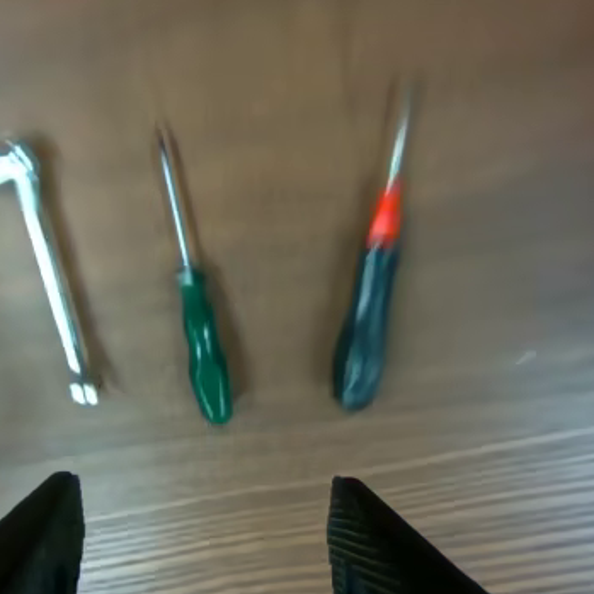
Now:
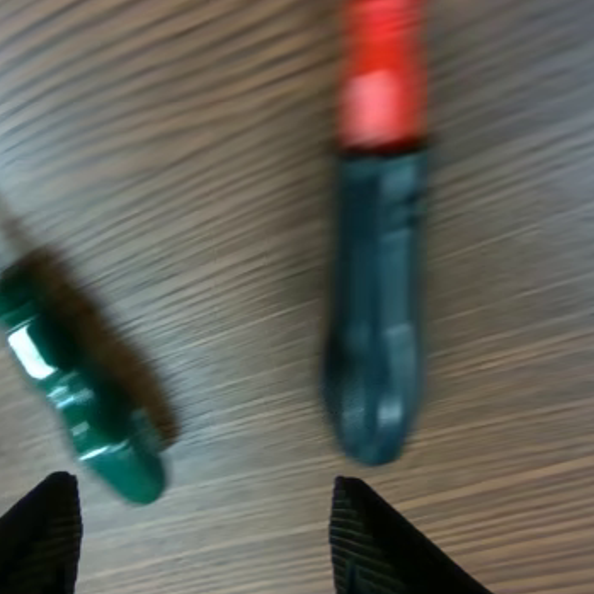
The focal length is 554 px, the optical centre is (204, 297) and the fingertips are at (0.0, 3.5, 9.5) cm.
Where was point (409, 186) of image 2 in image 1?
[388, 270]
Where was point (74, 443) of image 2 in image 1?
[192, 374]
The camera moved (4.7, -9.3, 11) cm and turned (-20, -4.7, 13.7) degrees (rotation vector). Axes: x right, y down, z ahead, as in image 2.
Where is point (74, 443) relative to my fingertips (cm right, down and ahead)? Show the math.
Same point in image 1: (192, 374)
Lens distortion: small
With the camera's turn undone = (192, 374) rotated by (20, 4.7, -13.7) degrees = (233, 175)
Parallax in y = 175 − 443 = -268 px
Pixels from centre = 175 − 297 = -122 px
Depth = (focal length × move down − pixels from centre × move ahead) / parallax = (554 × (-9.3) − (-122) × 11) / (-268) = (-5152.2 − (-1342)) / (-268) = -3810.2 / (-268) = 14.2 cm
Right of the camera = (x − centre x) × depth / focal length = (74 − 204) × 14.2 / 554 = -3.3 cm
Down from the camera = (y − centre y) × depth / focal length = (443 − 297) × 14.2 / 554 = 3.7 cm
Offset = (right, down, depth) − fingertips = (-3.3, 3.7, 14.2) − (0.0, 3.5, 9.5) = (-3.3, 0.2, 4.7) cm
Between the fingers? no
